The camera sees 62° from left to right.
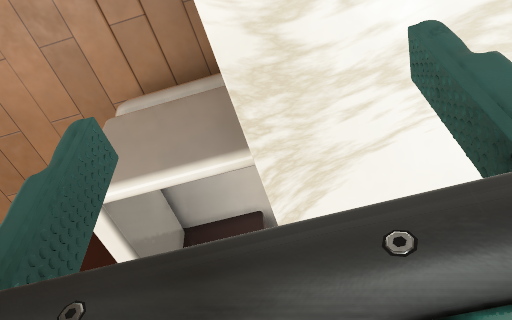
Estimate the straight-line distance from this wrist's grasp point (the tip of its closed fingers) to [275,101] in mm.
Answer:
284

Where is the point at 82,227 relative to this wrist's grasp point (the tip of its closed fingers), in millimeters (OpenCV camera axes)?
(-50, 42, -24)

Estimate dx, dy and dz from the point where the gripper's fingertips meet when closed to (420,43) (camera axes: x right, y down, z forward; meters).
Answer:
(0.052, -0.013, -0.023)

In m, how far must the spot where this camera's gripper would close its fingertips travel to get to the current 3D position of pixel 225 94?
1.04

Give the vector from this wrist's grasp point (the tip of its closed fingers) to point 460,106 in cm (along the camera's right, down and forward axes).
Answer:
(5.4, 0.9, -4.4)

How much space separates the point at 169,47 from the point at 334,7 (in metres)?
1.06

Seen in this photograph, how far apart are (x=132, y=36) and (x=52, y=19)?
9.30 inches

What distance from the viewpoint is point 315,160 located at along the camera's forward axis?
48.0cm

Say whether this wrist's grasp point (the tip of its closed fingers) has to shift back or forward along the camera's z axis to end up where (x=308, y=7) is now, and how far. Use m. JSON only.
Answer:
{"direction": "forward", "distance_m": 0.224}

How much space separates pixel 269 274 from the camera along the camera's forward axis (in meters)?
0.06

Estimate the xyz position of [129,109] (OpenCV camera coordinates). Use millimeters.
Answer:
(-389, -155, 1309)

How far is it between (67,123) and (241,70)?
1.28m

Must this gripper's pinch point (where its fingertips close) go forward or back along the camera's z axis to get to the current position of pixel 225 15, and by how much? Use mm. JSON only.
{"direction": "forward", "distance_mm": 225}

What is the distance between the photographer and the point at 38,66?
137.4cm

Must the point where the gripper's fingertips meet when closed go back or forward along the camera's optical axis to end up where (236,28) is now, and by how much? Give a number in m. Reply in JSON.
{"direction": "forward", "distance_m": 0.233}

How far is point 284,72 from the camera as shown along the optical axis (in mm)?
412

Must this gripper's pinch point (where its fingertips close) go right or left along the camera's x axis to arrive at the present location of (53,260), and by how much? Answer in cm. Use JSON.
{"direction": "left", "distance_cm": 5.1}

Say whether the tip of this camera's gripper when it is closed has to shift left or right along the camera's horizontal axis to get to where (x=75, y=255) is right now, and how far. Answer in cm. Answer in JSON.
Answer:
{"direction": "left", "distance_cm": 5.0}

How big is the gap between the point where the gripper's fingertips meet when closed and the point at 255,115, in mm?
291

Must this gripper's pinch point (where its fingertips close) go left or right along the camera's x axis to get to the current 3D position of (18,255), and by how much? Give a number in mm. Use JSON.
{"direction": "left", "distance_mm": 55}
